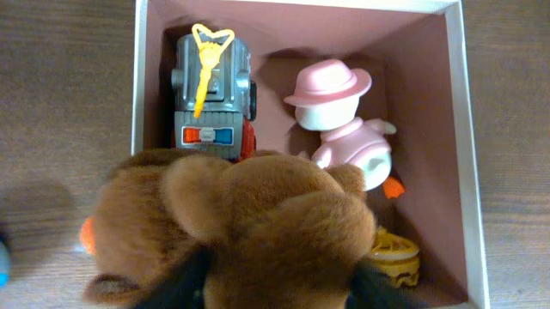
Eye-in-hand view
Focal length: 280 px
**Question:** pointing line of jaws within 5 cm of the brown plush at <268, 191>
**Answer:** Yes.

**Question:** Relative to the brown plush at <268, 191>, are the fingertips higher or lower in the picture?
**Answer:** Lower.

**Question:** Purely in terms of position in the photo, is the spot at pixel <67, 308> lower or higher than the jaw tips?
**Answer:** Lower.

